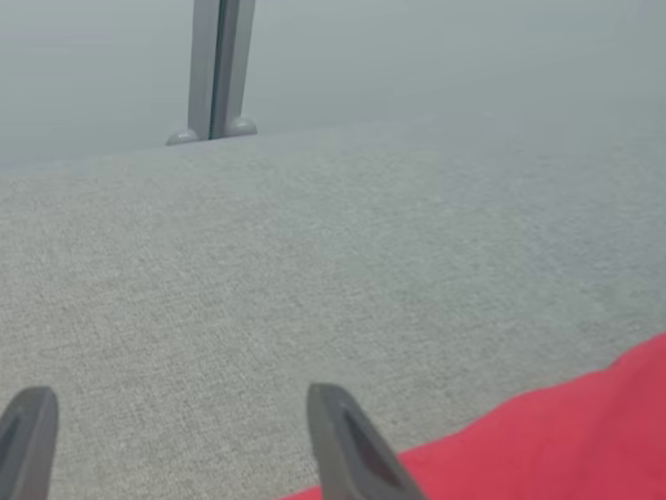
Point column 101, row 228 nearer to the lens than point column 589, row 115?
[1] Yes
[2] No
[1]
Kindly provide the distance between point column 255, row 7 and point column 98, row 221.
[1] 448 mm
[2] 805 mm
[1]
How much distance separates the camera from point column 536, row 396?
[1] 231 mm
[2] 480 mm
[1]
